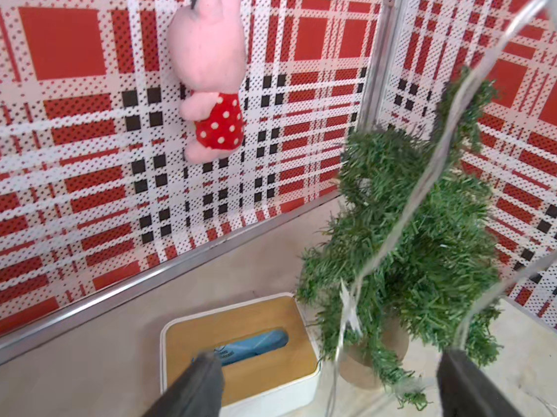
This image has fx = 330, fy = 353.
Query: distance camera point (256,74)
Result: ~22.0in
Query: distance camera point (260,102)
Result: ~23.5in
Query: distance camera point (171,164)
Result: ~22.2in
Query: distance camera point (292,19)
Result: ~21.2in
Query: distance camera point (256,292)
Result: ~22.7in
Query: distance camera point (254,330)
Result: ~18.0in
